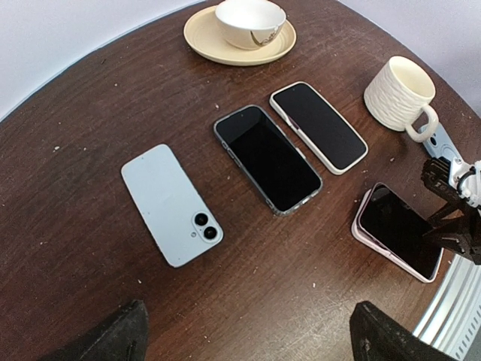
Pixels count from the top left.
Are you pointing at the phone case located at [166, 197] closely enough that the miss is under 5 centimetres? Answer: no
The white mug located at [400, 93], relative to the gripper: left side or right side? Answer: right
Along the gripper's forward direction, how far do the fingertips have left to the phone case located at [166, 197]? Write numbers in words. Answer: nineteen centimetres
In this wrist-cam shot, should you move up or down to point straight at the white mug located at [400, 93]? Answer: up
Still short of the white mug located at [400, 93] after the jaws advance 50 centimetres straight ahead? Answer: no
